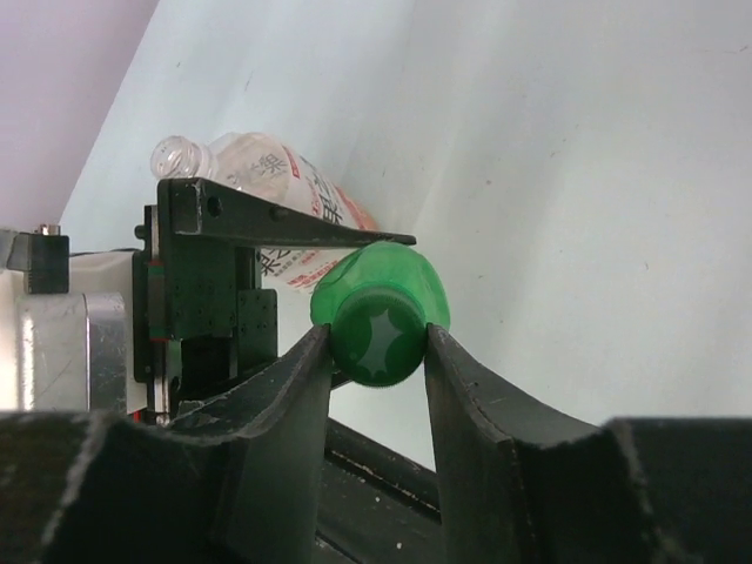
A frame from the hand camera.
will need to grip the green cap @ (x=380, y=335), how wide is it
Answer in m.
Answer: It's about 0.028m across.
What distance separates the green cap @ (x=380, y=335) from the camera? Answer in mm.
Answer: 135mm from the camera.
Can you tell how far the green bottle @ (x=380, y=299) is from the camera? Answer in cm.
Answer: Maybe 13.4cm.
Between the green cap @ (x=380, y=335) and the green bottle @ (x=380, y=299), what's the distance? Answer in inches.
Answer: Estimated: 0.4in.
